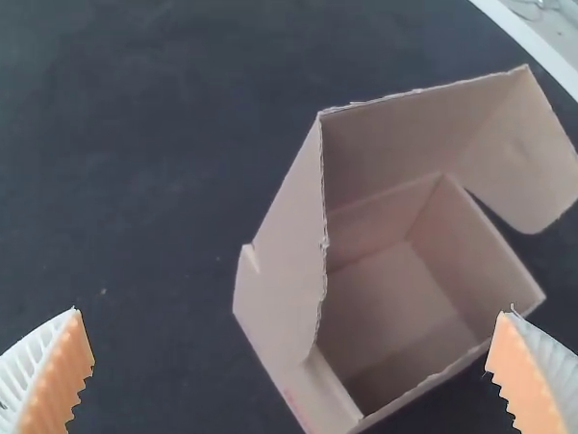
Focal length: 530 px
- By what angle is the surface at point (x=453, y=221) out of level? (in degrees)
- around 90 degrees
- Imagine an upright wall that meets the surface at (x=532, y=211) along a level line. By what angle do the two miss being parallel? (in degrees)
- around 3 degrees
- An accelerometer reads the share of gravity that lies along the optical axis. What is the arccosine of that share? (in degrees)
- around 39 degrees
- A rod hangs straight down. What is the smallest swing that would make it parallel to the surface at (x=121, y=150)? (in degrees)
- around 90 degrees
